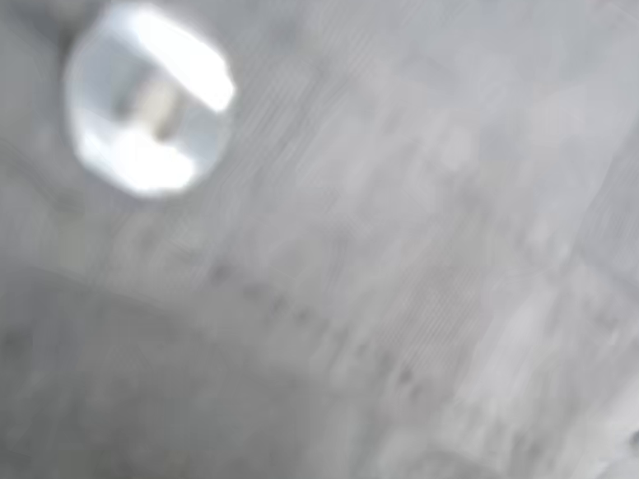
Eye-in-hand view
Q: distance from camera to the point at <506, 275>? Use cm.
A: 9 cm.
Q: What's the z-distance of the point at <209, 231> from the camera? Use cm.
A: Estimated at 8 cm.
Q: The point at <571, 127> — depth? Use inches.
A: Depth: 3 in.
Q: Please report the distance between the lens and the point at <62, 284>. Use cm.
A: Close to 7 cm.
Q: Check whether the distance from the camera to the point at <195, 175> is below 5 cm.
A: nope
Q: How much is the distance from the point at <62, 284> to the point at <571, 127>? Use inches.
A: My estimate is 3 in.
